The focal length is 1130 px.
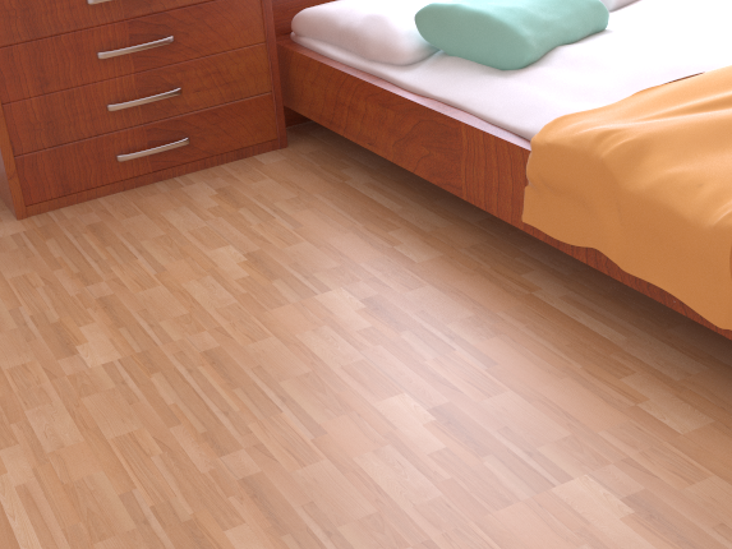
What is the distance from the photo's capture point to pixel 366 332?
7.45 feet

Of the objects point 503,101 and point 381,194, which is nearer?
point 503,101

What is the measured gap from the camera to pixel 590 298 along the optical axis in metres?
2.33

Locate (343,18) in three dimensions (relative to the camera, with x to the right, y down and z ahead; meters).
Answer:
(-0.06, -0.69, 3.07)

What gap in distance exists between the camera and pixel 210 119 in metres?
3.16

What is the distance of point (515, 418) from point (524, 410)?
0.03 metres

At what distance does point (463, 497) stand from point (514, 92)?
108cm

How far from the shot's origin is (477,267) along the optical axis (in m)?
2.50

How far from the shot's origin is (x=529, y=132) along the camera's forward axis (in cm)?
236

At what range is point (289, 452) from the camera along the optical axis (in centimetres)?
192

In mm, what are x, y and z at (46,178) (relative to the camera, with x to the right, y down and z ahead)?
(-855, -259, 2976)

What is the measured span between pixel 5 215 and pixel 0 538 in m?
1.44

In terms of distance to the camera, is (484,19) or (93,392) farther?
(484,19)

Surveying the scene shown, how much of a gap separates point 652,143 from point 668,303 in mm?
295

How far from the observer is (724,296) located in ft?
6.26

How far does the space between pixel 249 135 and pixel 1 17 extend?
2.56 ft

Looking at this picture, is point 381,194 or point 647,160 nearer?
point 647,160

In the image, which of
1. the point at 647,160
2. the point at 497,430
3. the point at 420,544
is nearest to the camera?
the point at 420,544

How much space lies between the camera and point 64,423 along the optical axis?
80.8 inches

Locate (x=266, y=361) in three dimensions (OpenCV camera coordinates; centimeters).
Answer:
(-19, 17, 220)

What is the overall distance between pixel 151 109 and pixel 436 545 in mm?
1759

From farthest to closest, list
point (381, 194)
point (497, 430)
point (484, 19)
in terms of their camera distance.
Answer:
point (381, 194) > point (484, 19) > point (497, 430)

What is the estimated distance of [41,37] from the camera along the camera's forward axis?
9.32 feet
